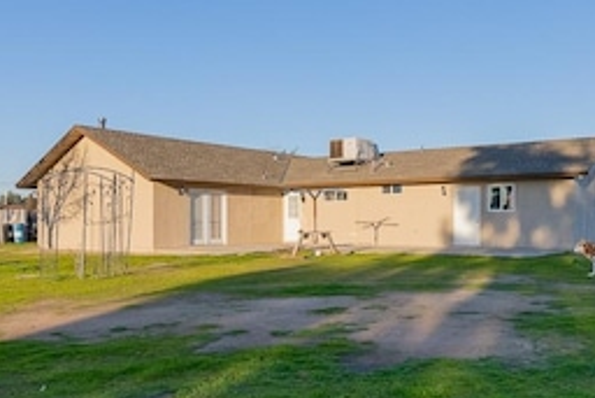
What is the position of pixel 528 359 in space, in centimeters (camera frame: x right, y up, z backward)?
(217, -151, -651)

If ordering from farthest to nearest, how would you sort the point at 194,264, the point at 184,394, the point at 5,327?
the point at 194,264 → the point at 5,327 → the point at 184,394

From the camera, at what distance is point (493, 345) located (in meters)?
7.26

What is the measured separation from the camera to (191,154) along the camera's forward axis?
27.0 m

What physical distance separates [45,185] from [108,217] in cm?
284

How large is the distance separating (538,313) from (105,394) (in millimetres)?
6237

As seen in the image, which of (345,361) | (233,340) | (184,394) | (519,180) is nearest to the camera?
(184,394)

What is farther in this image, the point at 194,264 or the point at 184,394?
the point at 194,264

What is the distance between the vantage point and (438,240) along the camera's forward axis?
24548 mm

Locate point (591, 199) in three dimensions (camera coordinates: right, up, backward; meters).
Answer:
(9.66, -0.04, -23.02)

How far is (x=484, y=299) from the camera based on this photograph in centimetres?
1111

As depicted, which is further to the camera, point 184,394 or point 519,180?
point 519,180

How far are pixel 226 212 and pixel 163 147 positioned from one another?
330 cm

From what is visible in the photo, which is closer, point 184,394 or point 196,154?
point 184,394

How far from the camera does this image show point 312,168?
29.5 meters

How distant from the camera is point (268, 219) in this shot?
92.8 ft

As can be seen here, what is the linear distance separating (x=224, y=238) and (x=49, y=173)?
6.36 metres

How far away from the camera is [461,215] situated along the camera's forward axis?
24.2 meters

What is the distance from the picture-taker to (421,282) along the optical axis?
1376 cm

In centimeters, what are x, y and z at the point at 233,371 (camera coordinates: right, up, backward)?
(-55, -151, -619)

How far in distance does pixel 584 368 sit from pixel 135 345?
4532mm

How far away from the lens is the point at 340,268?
17.3m

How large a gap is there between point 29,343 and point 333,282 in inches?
276
